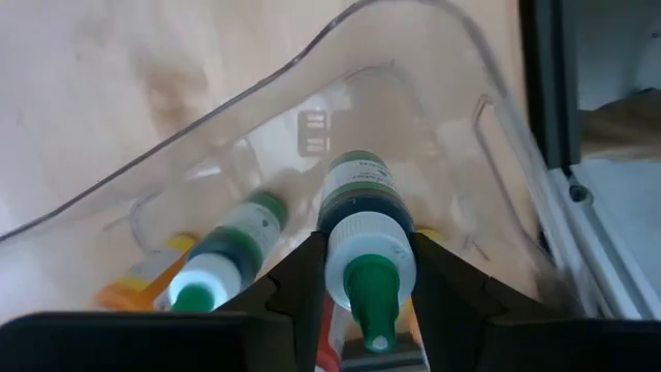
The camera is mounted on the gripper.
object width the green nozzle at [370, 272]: 11 millimetres
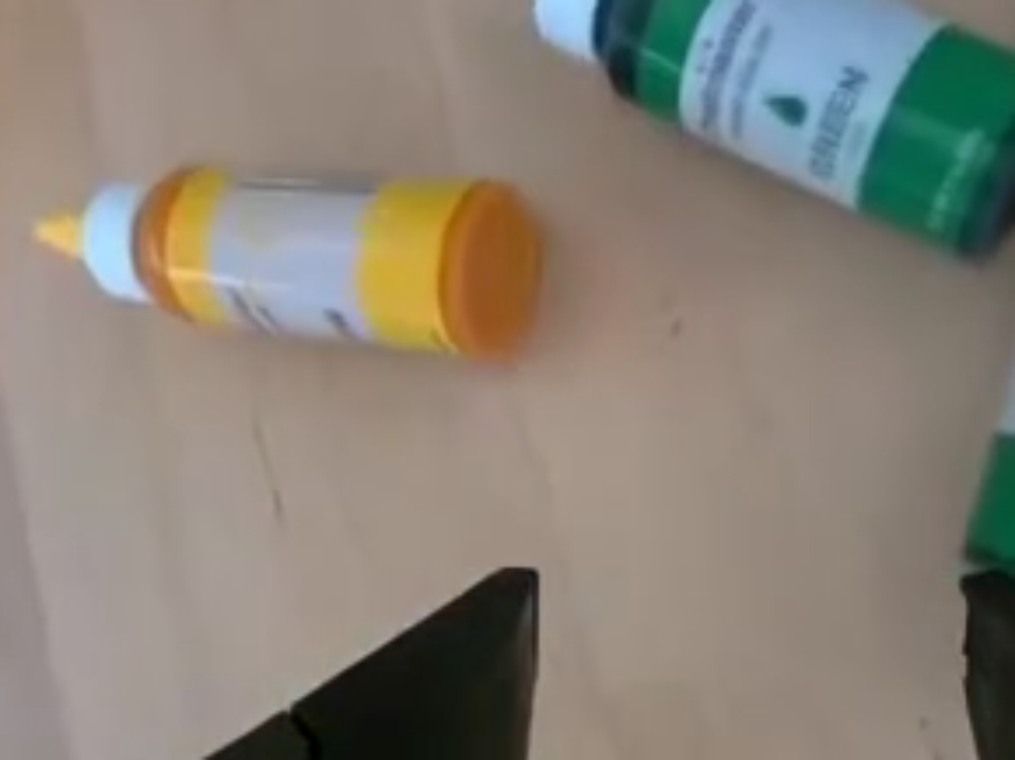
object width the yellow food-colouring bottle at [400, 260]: 29 millimetres
